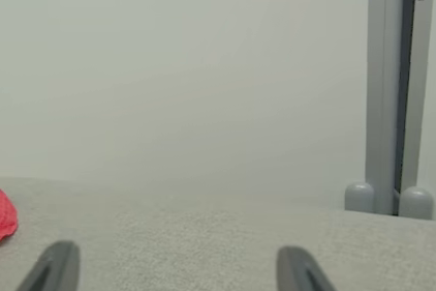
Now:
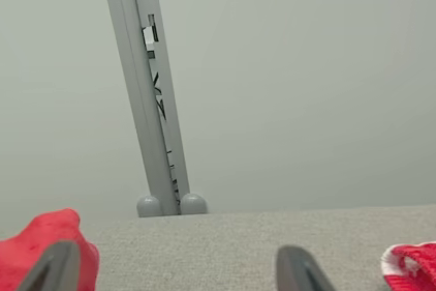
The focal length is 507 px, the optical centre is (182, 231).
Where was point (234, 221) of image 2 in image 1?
out of view
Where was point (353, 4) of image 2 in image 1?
out of view
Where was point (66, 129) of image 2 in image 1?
[284, 95]
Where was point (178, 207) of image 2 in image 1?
[396, 200]
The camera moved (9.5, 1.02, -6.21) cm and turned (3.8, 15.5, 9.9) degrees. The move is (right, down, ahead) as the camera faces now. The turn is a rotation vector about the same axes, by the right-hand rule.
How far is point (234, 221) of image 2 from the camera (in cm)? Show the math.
In image 1: out of view, so can't triangulate
Depth by eye ≈ 43.2 cm
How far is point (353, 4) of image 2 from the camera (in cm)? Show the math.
In image 1: out of view, so can't triangulate
Depth by eye ≈ 59.5 cm
